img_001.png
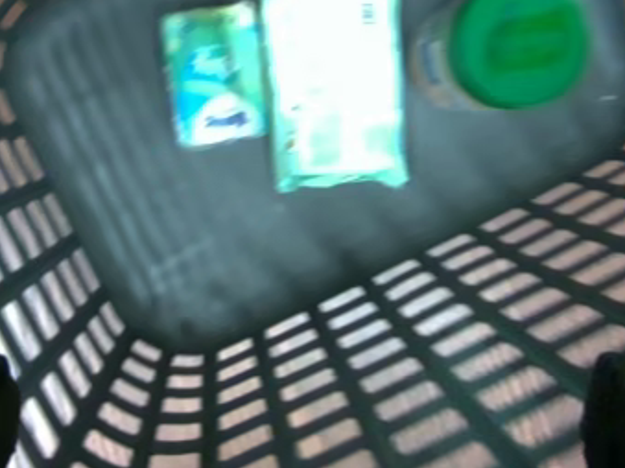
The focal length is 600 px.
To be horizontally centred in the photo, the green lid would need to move left.
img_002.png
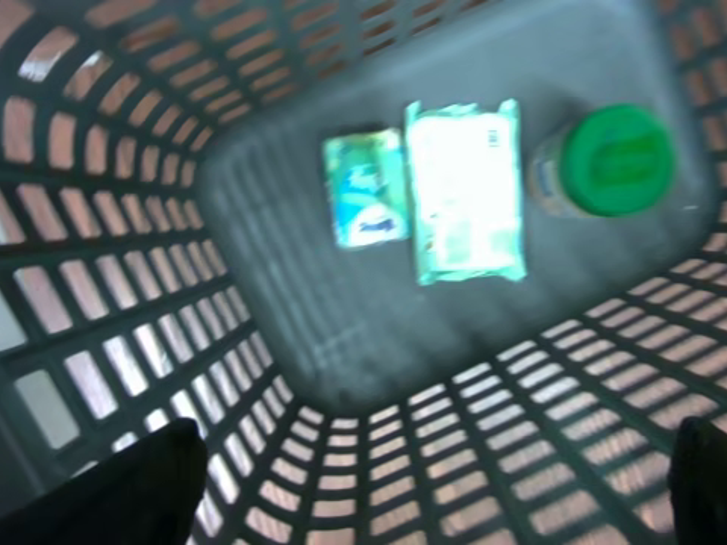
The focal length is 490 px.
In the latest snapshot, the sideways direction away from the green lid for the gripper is left.
